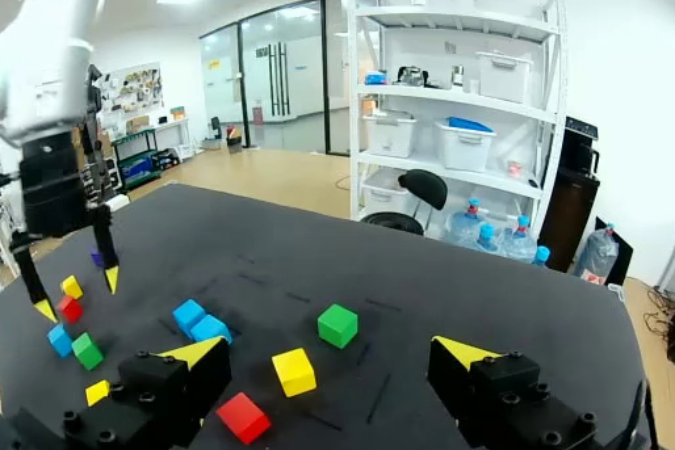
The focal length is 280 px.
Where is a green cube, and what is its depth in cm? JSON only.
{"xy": [338, 322], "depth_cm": 26.9}
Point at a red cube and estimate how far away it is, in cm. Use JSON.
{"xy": [239, 413], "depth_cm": 18.1}
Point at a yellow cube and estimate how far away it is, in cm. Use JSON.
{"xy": [294, 370], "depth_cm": 22.0}
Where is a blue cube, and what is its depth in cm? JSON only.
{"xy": [189, 312], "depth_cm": 27.4}
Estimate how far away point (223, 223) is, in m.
0.51
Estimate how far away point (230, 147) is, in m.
3.81
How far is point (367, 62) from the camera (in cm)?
198.5
